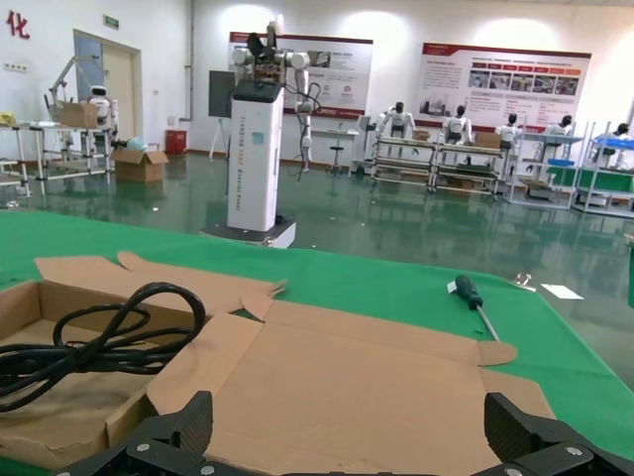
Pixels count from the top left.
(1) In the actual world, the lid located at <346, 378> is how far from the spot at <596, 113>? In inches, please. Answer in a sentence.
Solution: Between the lid located at <346, 378> and the spot at <596, 113>, the distance is 293.4 in.
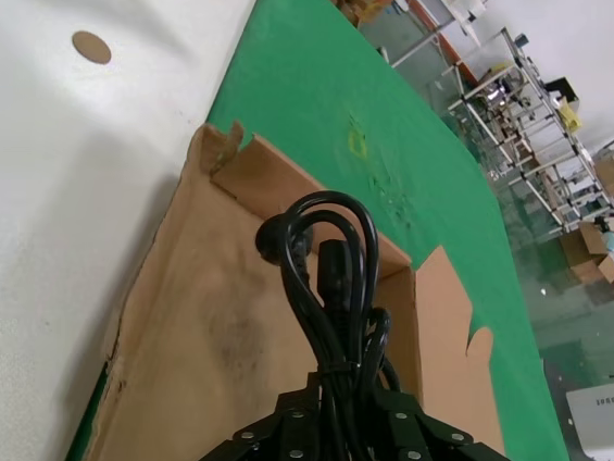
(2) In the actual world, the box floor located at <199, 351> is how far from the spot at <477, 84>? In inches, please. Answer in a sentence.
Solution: Between the box floor located at <199, 351> and the spot at <477, 84>, the distance is 203.4 in.
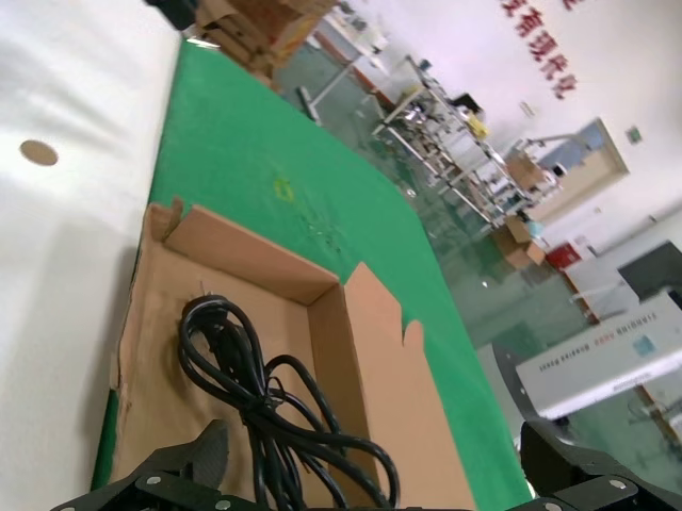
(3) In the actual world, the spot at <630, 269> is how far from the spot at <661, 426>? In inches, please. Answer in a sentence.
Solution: Between the spot at <630, 269> and the spot at <661, 426>, the distance is 79.0 in.
